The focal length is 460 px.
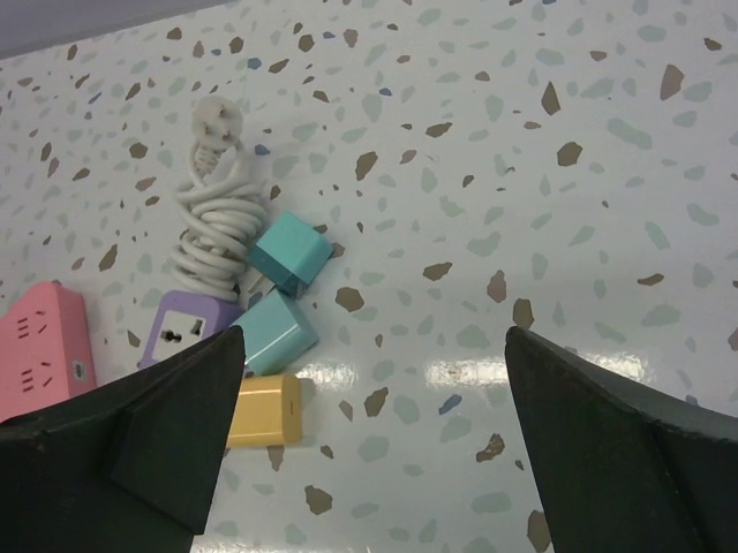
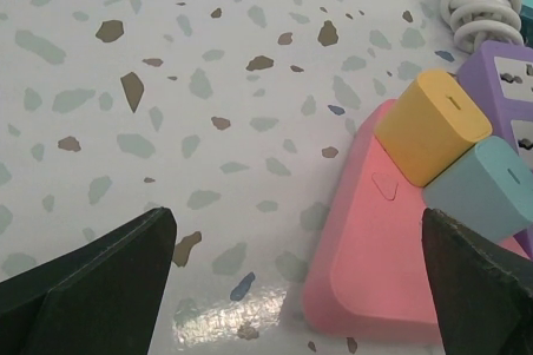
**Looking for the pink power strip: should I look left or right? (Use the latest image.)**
Right.

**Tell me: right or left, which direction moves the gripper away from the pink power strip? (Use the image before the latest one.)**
Right.

